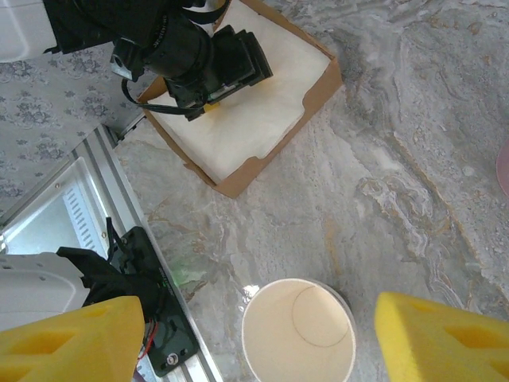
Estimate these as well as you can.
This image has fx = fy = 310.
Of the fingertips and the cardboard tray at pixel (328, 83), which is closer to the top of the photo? The cardboard tray at pixel (328, 83)
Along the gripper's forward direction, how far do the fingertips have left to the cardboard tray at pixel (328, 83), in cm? 31.5 cm
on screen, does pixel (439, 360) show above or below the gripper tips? Below
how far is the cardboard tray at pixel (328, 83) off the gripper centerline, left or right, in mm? Right by 86 mm
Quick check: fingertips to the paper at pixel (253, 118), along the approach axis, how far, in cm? 33.5 cm
